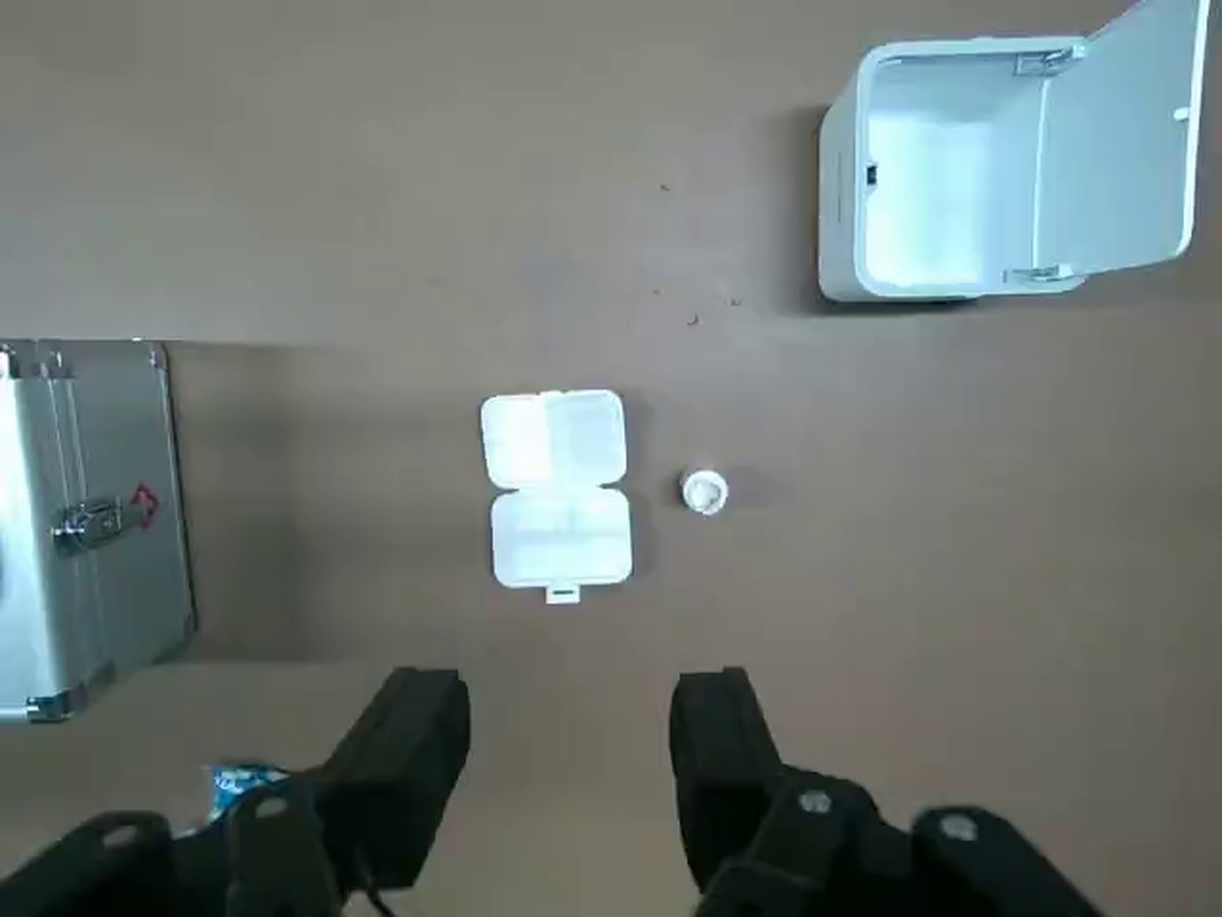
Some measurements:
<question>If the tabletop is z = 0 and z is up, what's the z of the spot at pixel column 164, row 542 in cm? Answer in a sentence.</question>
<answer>Its height is 3.6 cm.</answer>
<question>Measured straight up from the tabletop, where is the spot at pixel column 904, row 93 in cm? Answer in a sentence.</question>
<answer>Its height is 3.0 cm.</answer>
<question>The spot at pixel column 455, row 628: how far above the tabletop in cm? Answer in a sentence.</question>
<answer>Its height is 0.0 cm.</answer>
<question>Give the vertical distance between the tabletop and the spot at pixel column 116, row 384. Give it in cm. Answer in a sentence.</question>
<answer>It's 7.0 cm up.</answer>
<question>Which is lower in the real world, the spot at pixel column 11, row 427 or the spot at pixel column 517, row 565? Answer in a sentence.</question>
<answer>The spot at pixel column 517, row 565 is lower.</answer>
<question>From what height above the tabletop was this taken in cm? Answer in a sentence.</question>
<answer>The camera is at 58.9 cm.</answer>
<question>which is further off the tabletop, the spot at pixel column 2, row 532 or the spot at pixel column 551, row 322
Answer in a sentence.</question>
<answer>It's the spot at pixel column 2, row 532.</answer>
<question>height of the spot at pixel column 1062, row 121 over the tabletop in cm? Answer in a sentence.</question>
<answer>It's 9.6 cm up.</answer>
